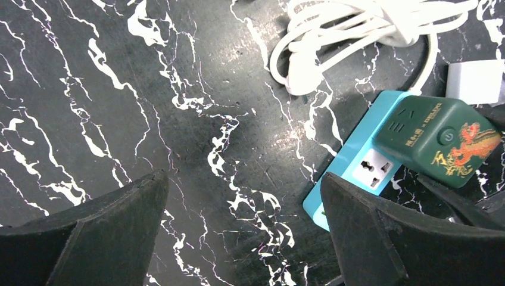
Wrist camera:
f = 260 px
Query: For someone facing the lens head-on, which arm, left or right, would have to reach across their body to touch the dark green cube plug?
Result: Right.
Query: If the camera photo were rotated 360 degrees, which side of the dark green cube plug would the teal power strip appear on: right or left?
Result: Left.
Query: Laying a cloth over one half of the frame, right or left, which half leaves the teal power strip uncovered?
Result: Left.
